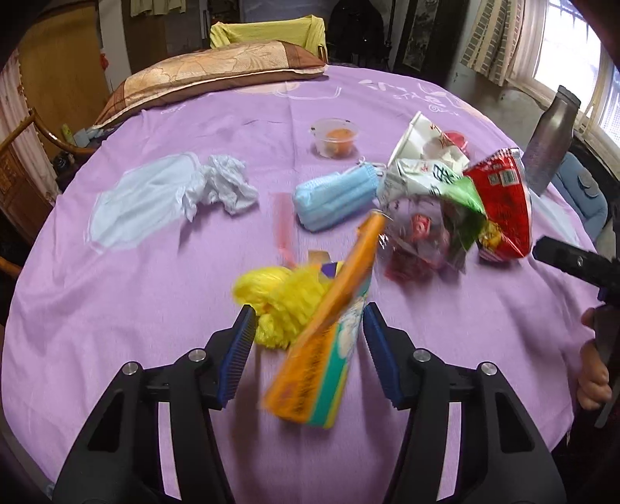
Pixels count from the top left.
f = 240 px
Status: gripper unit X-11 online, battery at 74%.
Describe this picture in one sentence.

A black two-fingered gripper reaches over a cloth-covered surface scattered with wrappers, face masks and other litter, with a second gripper and a person's hand at the right.

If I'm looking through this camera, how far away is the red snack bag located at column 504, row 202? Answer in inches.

about 6.5 in

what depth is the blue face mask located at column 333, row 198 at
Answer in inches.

about 6.9 in

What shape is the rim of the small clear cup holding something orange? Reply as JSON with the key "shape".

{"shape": "round"}

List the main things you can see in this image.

Gripper, face masks, crumpled wrappers, orange box, clear cup, paper cup, pillow, metal bottle, hand

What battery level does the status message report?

The battery level is reported as 74%.

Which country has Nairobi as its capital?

Kenya

